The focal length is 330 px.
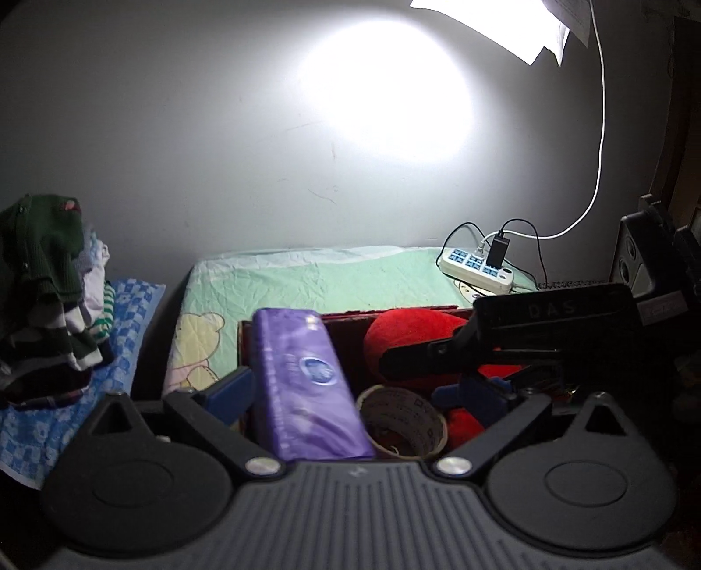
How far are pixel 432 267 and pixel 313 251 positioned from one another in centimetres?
25.8

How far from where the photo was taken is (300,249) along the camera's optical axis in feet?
2.218

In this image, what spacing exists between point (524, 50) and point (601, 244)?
0.981 meters

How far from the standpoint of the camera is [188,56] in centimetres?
39.9

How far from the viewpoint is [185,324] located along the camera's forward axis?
443 mm

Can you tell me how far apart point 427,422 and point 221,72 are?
2.007 ft

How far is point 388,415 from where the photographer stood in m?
0.293

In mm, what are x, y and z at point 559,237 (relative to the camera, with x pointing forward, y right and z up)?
(932, 654, 181)

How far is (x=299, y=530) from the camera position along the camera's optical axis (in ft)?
0.137

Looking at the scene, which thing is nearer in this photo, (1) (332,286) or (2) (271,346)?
(2) (271,346)

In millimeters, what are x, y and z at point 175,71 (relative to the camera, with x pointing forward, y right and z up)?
(405, -330, 389)

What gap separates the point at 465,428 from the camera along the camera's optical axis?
0.233 metres

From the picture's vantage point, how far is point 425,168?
0.668 meters

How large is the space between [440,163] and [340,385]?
610 mm

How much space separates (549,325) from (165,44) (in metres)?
0.665

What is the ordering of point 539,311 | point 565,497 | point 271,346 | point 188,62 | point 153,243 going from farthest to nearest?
1. point 153,243
2. point 188,62
3. point 271,346
4. point 539,311
5. point 565,497

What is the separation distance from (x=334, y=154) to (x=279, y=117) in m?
0.132

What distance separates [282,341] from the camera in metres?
0.224

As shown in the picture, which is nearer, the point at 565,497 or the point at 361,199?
the point at 565,497

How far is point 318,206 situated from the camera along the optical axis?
64.2 centimetres

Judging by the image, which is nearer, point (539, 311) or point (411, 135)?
point (539, 311)

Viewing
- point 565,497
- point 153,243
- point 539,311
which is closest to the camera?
point 565,497

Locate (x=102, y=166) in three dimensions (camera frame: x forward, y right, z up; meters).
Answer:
(0.440, -0.495, 0.238)
